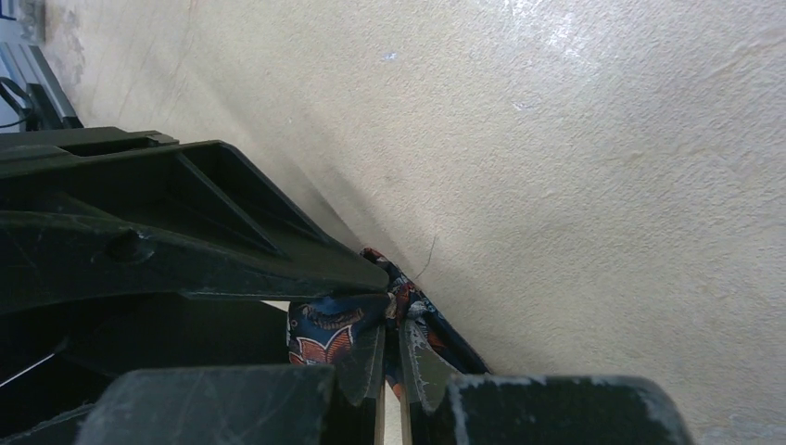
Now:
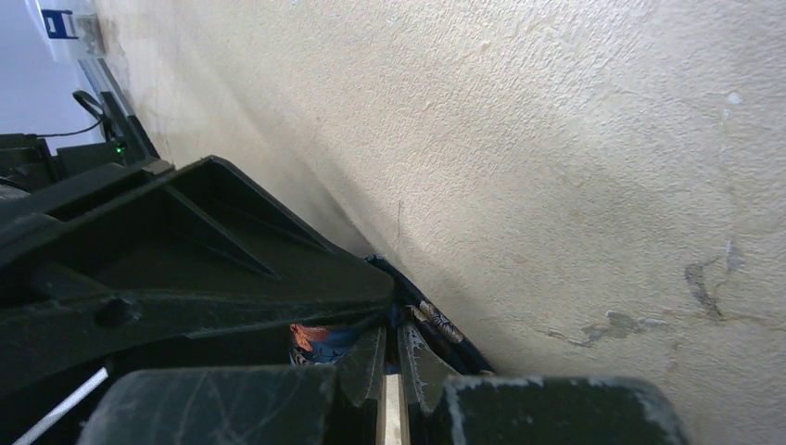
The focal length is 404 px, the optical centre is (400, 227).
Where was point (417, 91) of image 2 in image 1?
[538, 178]
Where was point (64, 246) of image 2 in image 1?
moved
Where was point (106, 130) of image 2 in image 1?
[28, 129]
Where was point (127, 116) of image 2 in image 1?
[63, 116]
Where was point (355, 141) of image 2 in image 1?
[437, 209]
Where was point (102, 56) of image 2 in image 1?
[39, 43]
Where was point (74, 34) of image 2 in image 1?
[11, 15]
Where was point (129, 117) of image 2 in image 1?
[66, 118]
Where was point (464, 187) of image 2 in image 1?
[578, 278]
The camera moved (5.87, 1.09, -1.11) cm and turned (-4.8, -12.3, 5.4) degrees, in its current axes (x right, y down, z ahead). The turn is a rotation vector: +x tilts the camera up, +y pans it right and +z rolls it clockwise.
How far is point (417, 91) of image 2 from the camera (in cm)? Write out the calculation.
Match in image 1: (538, 178)
Lens distortion: small
With the camera's turn undone = (538, 178) rotated by (4.8, 12.3, -5.4) degrees = (640, 117)
Parallax in x = 640 - 417 = 223 px
Pixels from centre = 640 - 400 = 240 px
Depth = (focal length * move right - pixels from centre * move ahead) / parallax = (404 * 5.87 - 240 * (-1.11)) / 223 = (2371.48 - (-266.4)) / 223 = 2637.88 / 223 = 11.8 cm
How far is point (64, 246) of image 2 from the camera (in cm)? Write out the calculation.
Match in image 1: it moved, so can't triangulate
Depth ≈ 10.1 cm
